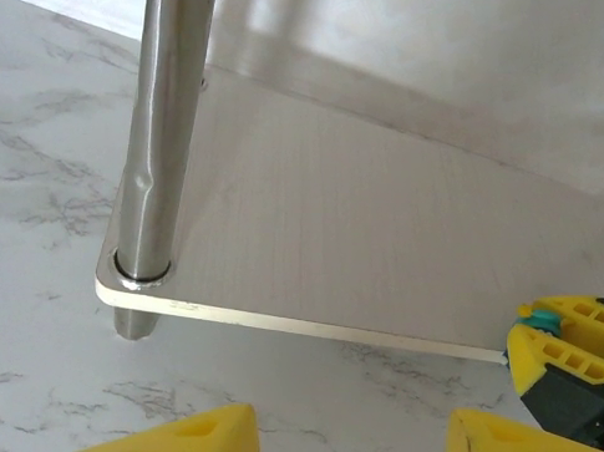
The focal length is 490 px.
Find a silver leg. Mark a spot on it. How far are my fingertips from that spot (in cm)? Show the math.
Where the fingertips would meet: pixel (354, 432), depth ≈ 9.5 cm
Silver leg: pixel (178, 18), depth ≈ 14.2 cm
Forward = object depth - fingertip depth = 14.2 - 9.5 = 4.7 cm
Right of the fingertips ≈ -5.1 cm
Down from the fingertips ≈ -10.7 cm
Distance = sqrt(forward^2 + right^2 + down^2) = sqrt(4.7^2 + (-5.1)^2 + (-10.7)^2) = 12.8 cm
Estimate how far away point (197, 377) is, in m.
0.295
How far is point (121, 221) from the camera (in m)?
0.217
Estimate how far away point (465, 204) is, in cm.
39.6
